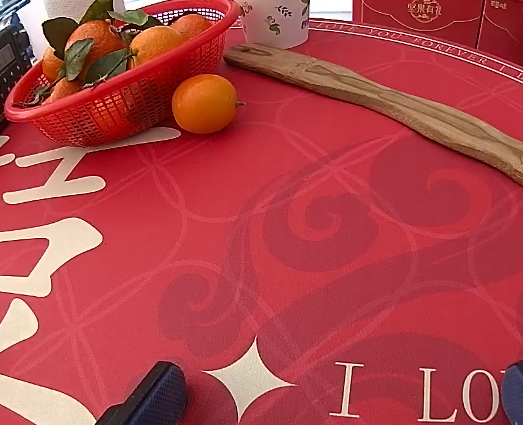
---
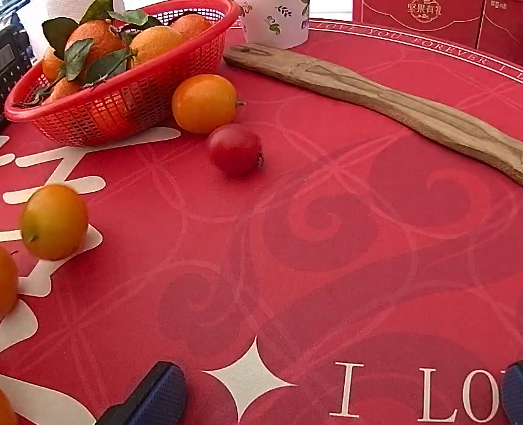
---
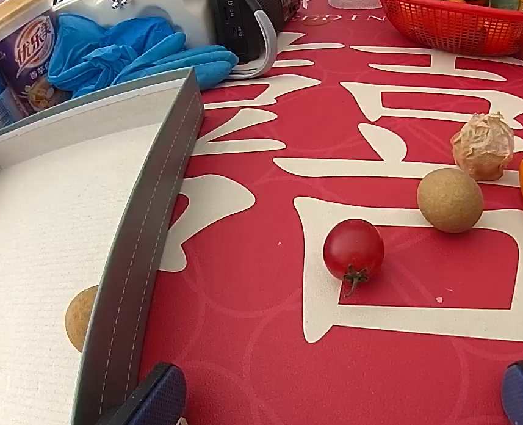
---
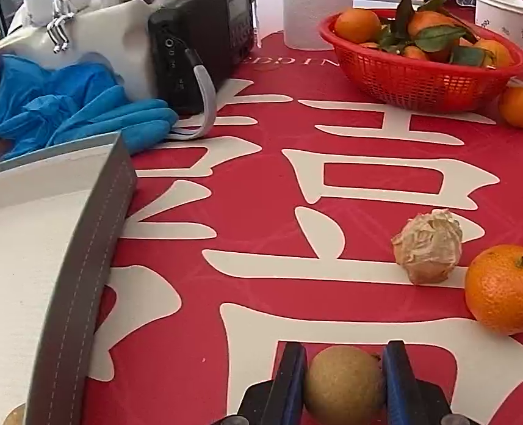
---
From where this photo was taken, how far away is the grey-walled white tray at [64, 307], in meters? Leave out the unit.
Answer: 0.129
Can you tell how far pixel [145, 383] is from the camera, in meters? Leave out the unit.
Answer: 0.132
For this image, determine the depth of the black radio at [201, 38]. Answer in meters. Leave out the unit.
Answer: 0.257
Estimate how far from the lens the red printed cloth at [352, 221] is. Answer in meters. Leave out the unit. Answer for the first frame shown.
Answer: 0.146
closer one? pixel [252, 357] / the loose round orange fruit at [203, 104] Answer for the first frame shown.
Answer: pixel [252, 357]
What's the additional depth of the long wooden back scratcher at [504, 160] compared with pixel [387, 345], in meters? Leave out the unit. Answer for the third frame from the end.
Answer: 0.038
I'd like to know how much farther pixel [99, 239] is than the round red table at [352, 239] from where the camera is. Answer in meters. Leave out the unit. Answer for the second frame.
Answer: 0.027
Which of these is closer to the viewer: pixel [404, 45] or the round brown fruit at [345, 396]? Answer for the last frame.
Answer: round brown fruit at [345, 396]
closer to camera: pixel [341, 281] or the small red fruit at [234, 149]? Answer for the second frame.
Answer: pixel [341, 281]
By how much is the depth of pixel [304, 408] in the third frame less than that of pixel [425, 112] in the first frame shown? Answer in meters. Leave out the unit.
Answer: 0.075
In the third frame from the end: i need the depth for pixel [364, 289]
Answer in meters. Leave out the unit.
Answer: 0.125
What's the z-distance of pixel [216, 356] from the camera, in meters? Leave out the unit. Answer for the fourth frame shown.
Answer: 0.137
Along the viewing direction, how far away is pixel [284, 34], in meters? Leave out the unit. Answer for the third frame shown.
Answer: 0.330
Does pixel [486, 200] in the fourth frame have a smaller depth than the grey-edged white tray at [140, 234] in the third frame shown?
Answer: No
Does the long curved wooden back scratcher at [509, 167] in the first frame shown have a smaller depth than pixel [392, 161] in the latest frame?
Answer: Yes
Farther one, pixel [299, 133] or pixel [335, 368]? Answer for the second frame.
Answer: pixel [299, 133]
